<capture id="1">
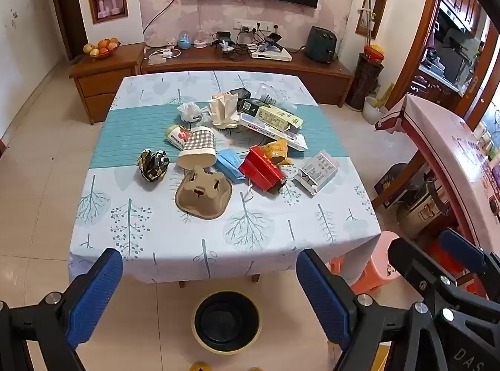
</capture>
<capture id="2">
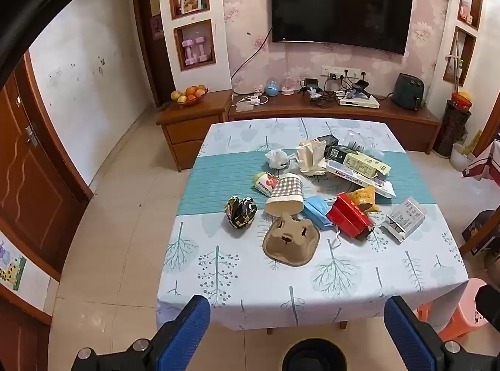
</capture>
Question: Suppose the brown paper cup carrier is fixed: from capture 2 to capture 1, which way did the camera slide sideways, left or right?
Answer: right

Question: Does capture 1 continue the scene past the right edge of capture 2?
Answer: yes

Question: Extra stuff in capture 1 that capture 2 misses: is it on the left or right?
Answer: right

